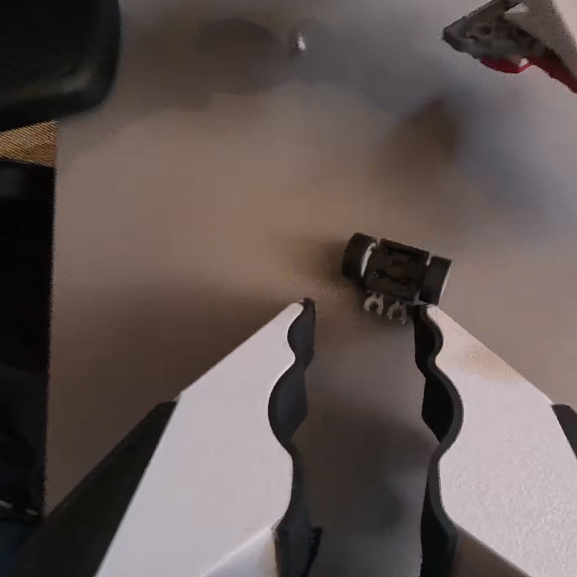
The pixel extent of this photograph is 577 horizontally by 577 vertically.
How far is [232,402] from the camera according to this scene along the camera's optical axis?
95 millimetres

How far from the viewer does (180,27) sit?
21.8 centimetres

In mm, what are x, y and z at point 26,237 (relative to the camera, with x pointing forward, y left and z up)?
(233, 108, 18)

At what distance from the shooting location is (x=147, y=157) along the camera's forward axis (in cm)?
20.2

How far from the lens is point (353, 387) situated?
15.0cm

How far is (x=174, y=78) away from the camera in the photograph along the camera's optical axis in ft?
0.691

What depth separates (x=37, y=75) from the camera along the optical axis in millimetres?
199

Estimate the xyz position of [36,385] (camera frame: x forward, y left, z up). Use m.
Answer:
(0.208, 0.097, -0.041)

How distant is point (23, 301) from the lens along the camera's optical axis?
0.226m

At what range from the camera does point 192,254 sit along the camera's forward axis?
7.20 inches

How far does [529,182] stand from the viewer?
15.6 centimetres
